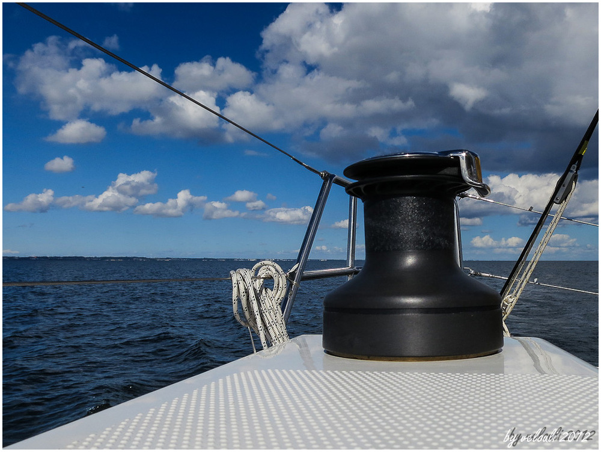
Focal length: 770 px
What's the actual width across the black winch drum? -> roughly 5.3 in
Range to the black winch drum? -> roughly 24.3 in
